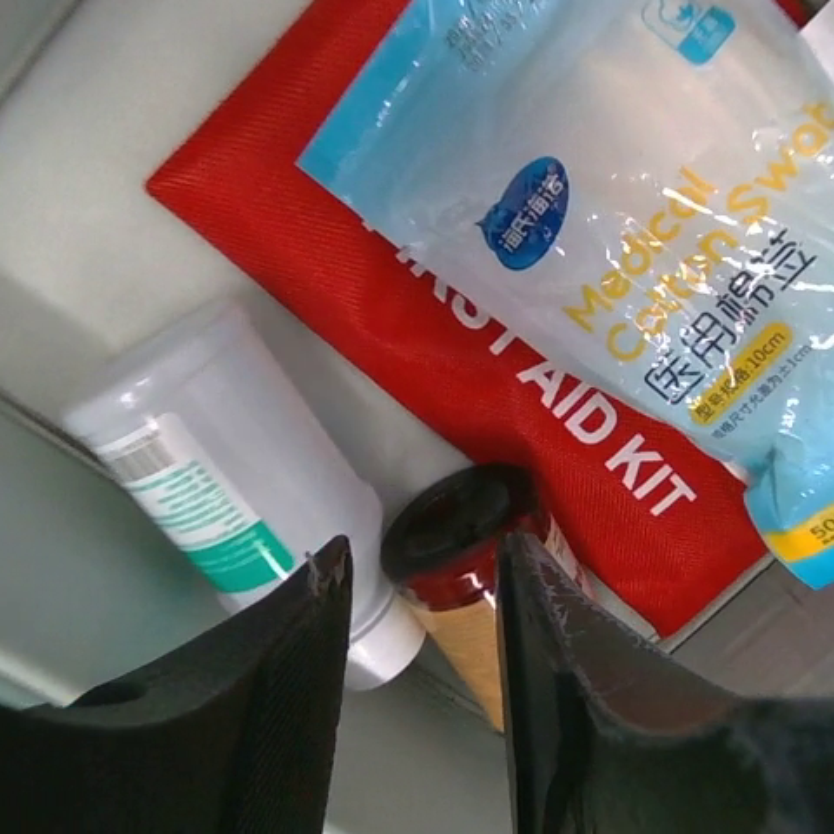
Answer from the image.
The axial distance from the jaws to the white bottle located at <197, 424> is 22 mm.
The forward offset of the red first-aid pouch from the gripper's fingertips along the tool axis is 40 mm.
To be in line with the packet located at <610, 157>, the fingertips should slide 35 mm right.
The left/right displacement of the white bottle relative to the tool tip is 50 mm left.
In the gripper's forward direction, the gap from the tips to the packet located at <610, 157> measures 61 mm.
